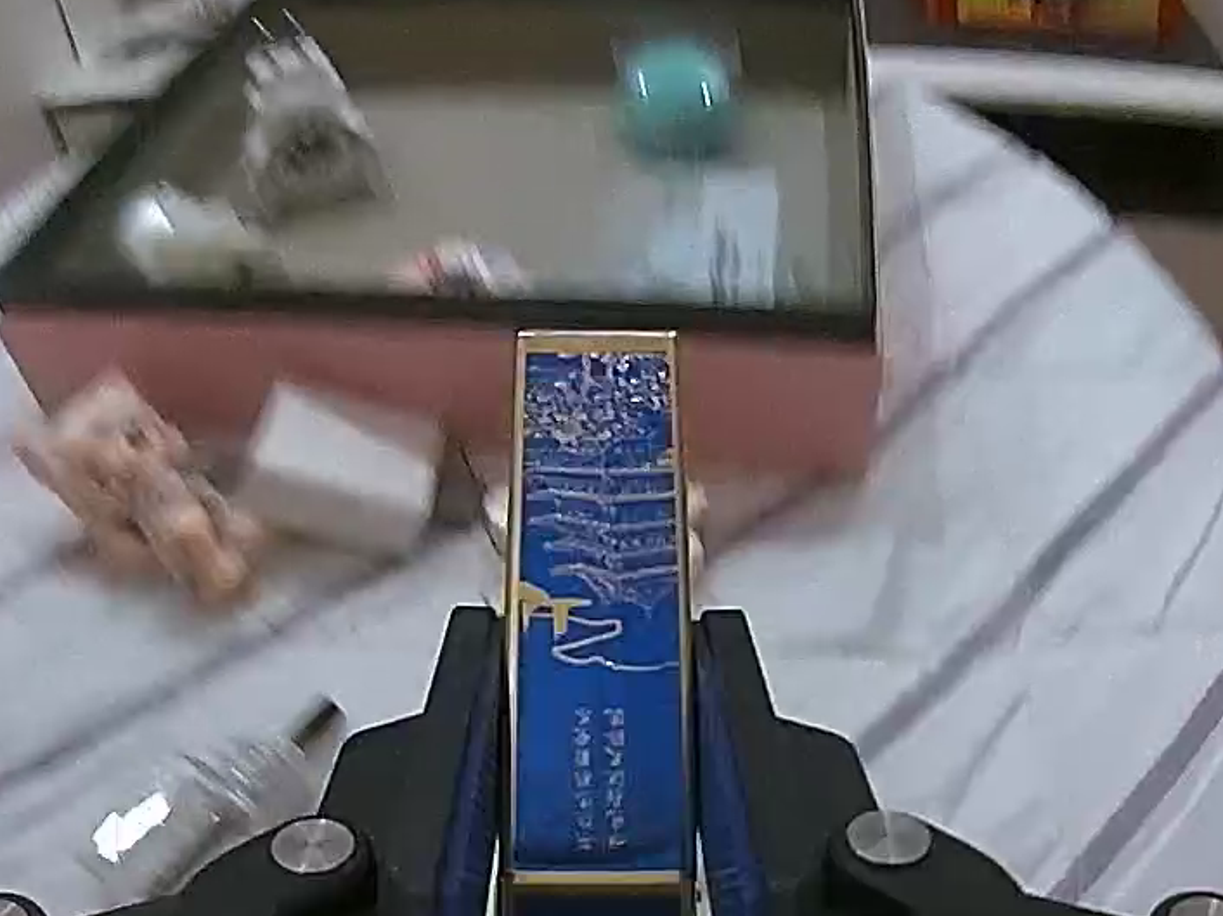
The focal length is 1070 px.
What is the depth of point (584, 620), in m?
0.103
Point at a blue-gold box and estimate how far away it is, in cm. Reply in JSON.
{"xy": [595, 906], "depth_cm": 8.8}
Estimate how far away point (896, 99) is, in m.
0.444
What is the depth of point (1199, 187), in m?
1.092
